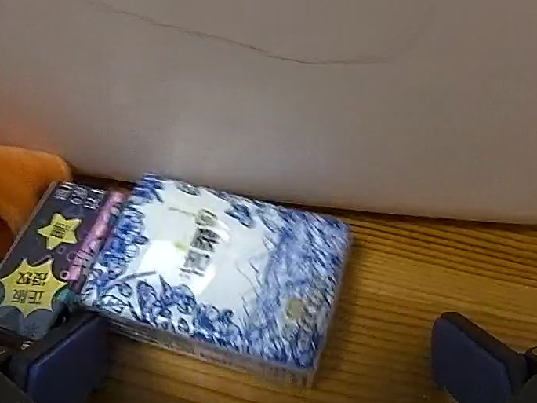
Set the gripper width for the blue-and-white tissue pack at [230, 280]: how wide is it, in inches? Number only. Answer: 2.5
